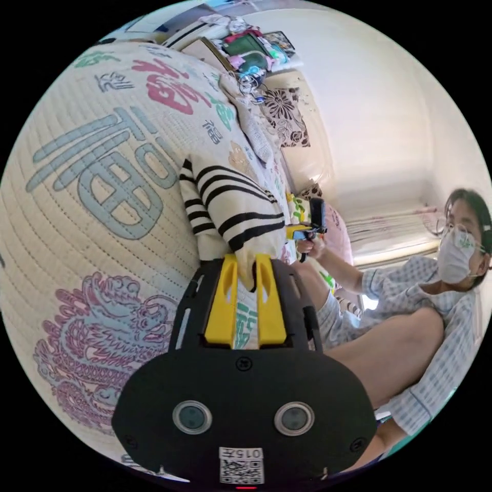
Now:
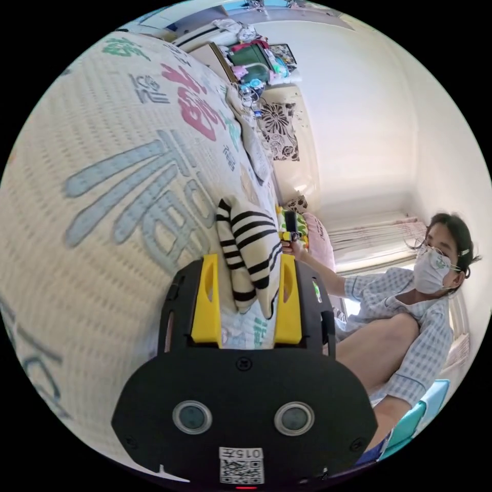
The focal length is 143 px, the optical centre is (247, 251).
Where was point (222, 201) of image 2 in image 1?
[186, 161]
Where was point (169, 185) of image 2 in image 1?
[117, 147]
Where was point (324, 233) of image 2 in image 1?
[341, 223]
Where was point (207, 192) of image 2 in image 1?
[168, 155]
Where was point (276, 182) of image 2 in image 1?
[287, 169]
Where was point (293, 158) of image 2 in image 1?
[303, 144]
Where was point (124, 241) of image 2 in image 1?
[61, 189]
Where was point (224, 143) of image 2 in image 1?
[207, 119]
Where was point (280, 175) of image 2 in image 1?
[291, 162]
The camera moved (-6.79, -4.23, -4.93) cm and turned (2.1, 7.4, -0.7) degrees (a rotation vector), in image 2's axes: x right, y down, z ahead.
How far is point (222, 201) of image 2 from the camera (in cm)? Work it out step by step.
In image 1: (186, 161)
Lens distortion: too large to triangulate
Depth by eye ~ 20.2 cm
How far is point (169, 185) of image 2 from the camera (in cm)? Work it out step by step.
In image 1: (117, 147)
Lens distortion: too large to triangulate
Depth by eye ~ 12.2 cm
